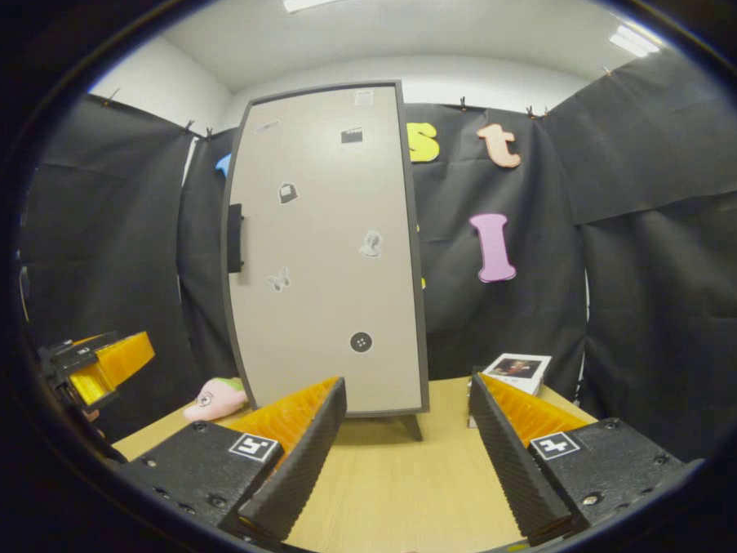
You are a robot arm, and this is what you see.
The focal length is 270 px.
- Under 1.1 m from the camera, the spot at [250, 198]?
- yes
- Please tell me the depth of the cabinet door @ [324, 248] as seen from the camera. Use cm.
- approx. 47.5 cm
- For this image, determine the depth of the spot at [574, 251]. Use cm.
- approx. 87.2 cm
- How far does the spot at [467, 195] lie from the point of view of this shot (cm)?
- approx. 96.0 cm
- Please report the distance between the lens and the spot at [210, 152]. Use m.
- approx. 1.101 m
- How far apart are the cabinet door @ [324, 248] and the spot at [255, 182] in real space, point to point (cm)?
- approx. 23.3 cm
